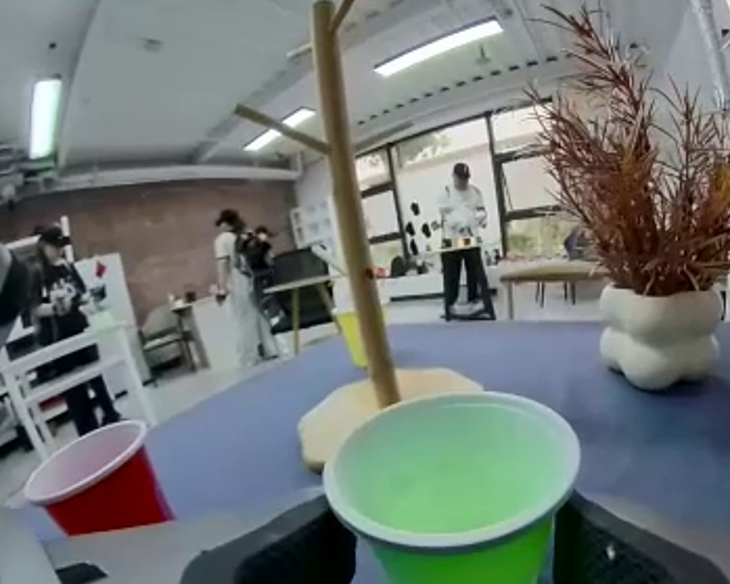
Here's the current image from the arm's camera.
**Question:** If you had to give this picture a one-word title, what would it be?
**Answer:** Cups

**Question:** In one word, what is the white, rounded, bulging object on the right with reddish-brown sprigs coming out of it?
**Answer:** Vase

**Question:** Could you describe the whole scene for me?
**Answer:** A gripper holds a green cup near a blue tabletop, where a wooden stand with branching pegs and a white vase of reddish-brown foliage are set, with a red cup at the left and a yellow one behind the stand. Beyond the table is a bright room with large windows, ceiling lights and a brownish wall. Several people in dark caps are standing around in the background near tables and chairs.

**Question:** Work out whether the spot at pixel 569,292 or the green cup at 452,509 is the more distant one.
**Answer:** the spot at pixel 569,292

